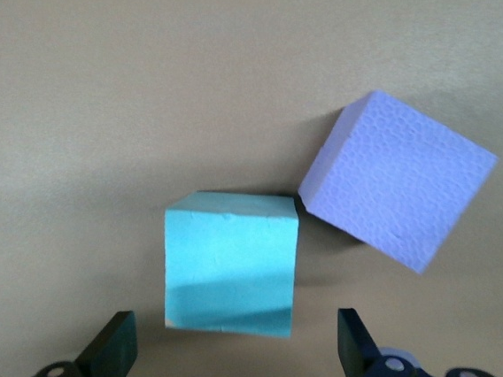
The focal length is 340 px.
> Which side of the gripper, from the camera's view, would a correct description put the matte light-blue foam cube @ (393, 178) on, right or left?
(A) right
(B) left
A
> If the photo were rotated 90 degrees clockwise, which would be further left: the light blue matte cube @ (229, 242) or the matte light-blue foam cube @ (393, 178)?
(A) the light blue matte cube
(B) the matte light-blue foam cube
A
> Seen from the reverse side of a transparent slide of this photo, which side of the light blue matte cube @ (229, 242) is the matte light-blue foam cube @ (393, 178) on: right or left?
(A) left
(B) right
A
